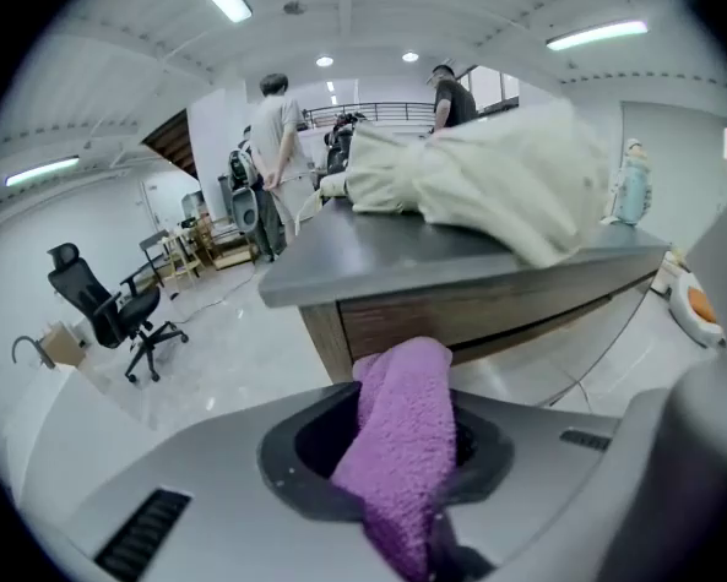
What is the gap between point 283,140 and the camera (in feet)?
3.38

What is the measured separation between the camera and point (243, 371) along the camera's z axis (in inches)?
36.19

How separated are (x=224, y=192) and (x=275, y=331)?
106.65 inches

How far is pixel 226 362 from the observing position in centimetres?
99.0

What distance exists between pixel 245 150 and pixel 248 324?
1728 millimetres

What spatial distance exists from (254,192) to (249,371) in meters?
1.70

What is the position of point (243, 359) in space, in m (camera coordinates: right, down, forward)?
(-0.736, 0.415, 0.993)

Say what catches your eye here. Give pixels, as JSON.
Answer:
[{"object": "purple cloth", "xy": [408, 398]}]

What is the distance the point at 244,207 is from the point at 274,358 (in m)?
1.63

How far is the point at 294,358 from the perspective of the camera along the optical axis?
962 mm

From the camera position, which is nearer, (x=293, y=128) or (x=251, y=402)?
(x=251, y=402)

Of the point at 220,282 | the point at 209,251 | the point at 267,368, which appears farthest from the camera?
the point at 209,251

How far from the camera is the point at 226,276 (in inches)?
83.46

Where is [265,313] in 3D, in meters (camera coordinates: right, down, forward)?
(-0.762, 0.170, 1.354)

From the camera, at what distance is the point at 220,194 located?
2331 millimetres

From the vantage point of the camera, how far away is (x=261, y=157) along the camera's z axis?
113.9 centimetres

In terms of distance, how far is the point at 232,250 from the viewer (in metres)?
2.46

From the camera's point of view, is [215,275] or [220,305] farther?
[215,275]
